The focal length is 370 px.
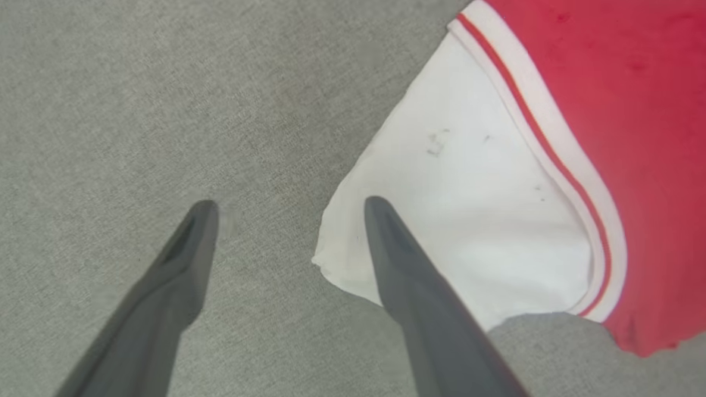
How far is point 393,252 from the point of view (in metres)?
0.085

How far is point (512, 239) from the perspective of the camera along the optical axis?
0.184m

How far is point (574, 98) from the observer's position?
0.180 metres

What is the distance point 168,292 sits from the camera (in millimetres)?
72

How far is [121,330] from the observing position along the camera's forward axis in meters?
0.063

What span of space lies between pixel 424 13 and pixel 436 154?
6.9 centimetres

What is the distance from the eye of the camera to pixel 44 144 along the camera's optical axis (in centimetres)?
18.8

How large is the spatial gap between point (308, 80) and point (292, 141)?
31 mm

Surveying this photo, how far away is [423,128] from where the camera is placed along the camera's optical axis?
0.182 meters

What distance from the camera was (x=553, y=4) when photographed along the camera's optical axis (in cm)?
17.6

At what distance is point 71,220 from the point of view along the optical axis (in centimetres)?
19.0

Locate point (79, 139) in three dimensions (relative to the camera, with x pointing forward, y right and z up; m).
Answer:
(0.187, -0.152, 0.033)

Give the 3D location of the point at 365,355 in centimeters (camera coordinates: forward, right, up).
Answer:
(19.6, 0.6, -8.1)

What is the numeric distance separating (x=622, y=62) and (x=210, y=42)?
0.655 feet

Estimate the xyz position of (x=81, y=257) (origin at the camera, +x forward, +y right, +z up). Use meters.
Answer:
(0.191, -0.152, -0.034)

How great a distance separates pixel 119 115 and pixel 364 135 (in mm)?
134

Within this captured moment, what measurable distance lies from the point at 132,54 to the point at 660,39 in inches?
10.29

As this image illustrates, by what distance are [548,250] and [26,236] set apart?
0.918 ft
